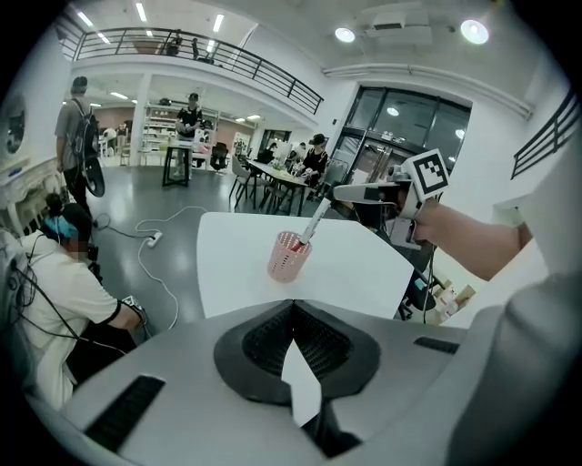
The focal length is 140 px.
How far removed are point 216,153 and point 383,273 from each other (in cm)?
464.5

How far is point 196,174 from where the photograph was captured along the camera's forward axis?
9.766 ft

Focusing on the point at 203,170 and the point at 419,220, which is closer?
the point at 419,220

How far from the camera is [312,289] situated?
1.131 feet

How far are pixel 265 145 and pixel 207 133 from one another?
260.6 centimetres

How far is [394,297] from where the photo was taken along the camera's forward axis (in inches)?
16.98

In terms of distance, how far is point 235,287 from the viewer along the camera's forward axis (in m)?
0.27

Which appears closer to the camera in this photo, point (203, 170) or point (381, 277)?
point (381, 277)

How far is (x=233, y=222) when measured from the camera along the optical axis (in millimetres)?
476

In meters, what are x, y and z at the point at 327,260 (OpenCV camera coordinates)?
(0.128, 0.102, 0.487)

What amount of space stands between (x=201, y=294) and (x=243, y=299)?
8.3cm

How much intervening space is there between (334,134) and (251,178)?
3.52 m

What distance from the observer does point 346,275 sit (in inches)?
17.68

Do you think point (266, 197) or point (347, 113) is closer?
point (266, 197)

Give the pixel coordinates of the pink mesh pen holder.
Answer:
(286, 258)

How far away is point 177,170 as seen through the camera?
7.360 ft

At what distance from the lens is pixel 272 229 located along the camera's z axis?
532 millimetres

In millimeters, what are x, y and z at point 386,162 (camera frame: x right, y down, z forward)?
(2642, -1970, 3172)
